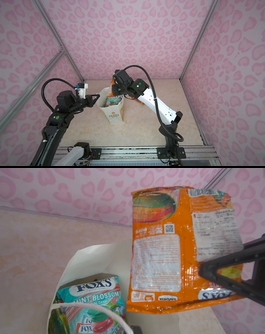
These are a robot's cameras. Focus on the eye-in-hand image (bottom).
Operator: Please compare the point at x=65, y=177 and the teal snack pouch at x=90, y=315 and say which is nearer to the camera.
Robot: The teal snack pouch at x=90, y=315.
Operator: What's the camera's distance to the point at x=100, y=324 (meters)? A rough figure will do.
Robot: 0.21m.
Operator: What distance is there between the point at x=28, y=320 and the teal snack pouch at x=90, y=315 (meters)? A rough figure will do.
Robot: 0.23m.
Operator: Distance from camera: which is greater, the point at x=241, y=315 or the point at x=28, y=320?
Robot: The point at x=241, y=315.
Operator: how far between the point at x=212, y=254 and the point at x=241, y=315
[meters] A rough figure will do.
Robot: 0.79m.
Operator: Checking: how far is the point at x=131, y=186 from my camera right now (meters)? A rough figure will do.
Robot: 0.61m.
